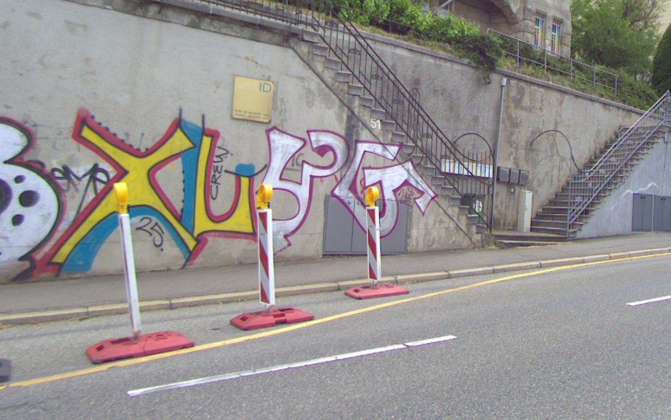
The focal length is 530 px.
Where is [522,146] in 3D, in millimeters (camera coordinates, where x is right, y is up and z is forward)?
(5358, 1755, 14936)

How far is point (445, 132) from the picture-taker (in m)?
13.4

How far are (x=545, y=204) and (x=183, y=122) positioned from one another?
1091 cm

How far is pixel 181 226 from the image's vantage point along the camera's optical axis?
29.6 feet

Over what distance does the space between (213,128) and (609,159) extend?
12182 mm

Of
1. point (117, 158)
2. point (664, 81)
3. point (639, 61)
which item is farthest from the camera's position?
point (639, 61)

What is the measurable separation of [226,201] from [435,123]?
6.17m

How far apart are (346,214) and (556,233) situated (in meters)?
6.52

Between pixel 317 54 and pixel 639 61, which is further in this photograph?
pixel 639 61

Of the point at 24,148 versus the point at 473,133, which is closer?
the point at 24,148

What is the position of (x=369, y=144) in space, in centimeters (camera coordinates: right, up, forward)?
(67, 125, 1055)

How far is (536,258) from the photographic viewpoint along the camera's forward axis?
10530 mm

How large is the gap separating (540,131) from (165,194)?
36.5 feet

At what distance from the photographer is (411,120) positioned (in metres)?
12.9

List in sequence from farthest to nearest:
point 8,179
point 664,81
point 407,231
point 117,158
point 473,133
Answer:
point 664,81, point 473,133, point 407,231, point 117,158, point 8,179

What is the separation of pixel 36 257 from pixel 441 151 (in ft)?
29.6

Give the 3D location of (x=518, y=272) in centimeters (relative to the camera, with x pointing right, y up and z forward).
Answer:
(330, -108, 951)

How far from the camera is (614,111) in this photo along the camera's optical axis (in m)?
17.4

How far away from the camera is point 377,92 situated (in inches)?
419

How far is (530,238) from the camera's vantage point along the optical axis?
12.6 m

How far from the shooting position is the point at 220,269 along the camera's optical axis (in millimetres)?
8768

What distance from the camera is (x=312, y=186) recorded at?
32.8 ft

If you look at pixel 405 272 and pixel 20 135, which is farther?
pixel 405 272
